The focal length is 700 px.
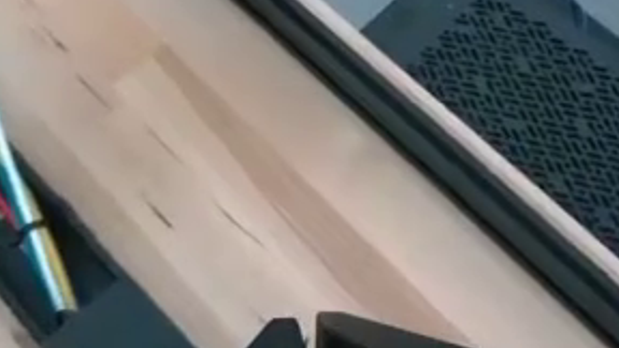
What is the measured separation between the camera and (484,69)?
0.76 meters

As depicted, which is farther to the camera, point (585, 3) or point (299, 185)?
point (585, 3)

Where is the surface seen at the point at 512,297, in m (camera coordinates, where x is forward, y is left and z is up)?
(0.374, -0.106, -0.065)

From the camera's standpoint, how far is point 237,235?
0.38m

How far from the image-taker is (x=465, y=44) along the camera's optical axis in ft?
2.54

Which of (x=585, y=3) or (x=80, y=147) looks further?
(x=585, y=3)

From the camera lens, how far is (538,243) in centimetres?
37.5

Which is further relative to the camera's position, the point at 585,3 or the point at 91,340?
the point at 585,3

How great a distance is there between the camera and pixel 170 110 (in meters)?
0.41

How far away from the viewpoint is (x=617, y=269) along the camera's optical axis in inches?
14.70

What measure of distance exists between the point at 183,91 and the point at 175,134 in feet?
0.10

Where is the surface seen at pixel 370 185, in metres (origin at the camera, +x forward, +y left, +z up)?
(0.397, -0.033, -0.007)

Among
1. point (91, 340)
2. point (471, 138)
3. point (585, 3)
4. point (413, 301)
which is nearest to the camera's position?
point (91, 340)

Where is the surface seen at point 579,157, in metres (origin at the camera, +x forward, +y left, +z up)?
(0.723, -0.266, 0.015)

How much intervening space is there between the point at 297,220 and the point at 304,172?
0.03m

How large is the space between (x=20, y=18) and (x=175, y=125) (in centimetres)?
12.8

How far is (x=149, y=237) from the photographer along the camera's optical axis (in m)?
0.37

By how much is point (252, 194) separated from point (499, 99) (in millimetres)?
431

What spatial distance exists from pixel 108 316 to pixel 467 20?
1.949 feet

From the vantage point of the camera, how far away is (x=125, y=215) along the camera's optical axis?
0.38m

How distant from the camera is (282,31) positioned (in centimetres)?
43.0

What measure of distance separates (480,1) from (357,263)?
513mm

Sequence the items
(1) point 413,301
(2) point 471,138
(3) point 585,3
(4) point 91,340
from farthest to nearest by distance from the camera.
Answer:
1. (3) point 585,3
2. (2) point 471,138
3. (1) point 413,301
4. (4) point 91,340
